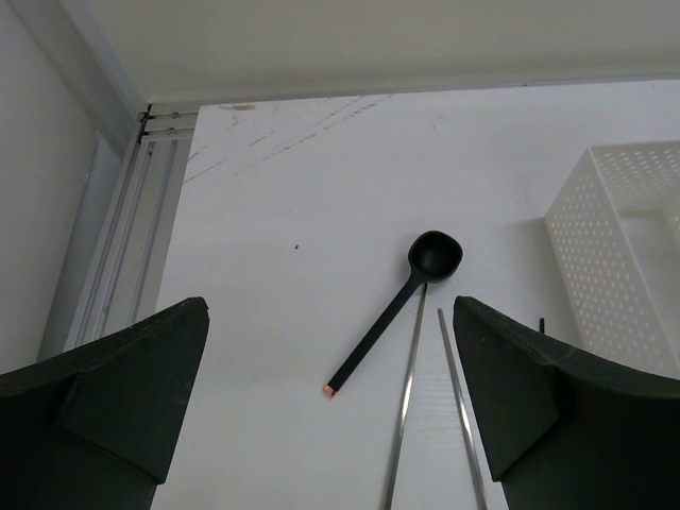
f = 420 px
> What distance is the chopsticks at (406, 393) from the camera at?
About 34.3 cm.
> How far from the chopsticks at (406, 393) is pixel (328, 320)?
About 9.3 cm.
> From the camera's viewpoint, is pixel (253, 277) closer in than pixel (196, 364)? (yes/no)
No.
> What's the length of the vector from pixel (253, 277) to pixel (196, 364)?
About 27.3 cm.
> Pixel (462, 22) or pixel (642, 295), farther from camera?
Pixel (462, 22).
